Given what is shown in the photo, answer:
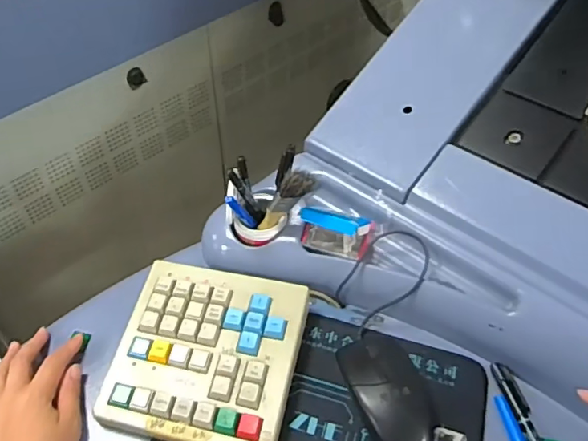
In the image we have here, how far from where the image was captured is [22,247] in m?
0.908

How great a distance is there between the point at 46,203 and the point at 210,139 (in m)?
0.369

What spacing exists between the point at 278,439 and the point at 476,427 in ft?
0.540

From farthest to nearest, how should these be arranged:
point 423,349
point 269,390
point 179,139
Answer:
point 179,139, point 423,349, point 269,390

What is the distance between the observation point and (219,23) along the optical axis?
38.19 inches

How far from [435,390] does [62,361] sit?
0.336 meters

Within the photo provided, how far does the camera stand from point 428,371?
47.1cm

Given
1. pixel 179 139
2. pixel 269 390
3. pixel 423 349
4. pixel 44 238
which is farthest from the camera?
pixel 179 139

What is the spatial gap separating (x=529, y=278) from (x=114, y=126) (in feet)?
2.421

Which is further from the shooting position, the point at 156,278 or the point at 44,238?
the point at 44,238

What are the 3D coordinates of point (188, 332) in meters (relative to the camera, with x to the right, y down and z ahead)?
(-0.097, 0.102, 0.461)

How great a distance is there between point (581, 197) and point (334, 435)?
295 millimetres

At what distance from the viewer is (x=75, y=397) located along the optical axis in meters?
0.443

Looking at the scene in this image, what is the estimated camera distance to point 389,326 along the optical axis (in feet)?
1.652

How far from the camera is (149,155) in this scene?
1.013 metres

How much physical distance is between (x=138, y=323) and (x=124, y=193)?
0.593 m

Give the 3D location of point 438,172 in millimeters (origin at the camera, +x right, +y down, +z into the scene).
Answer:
(137, -45, 513)

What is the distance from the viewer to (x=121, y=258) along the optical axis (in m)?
1.087

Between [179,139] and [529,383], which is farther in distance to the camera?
[179,139]

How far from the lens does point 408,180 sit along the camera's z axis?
517mm

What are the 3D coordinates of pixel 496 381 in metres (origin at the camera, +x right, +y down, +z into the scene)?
(0.175, 0.141, 0.466)

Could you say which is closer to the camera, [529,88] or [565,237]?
[565,237]

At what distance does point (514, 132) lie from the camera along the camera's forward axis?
508mm
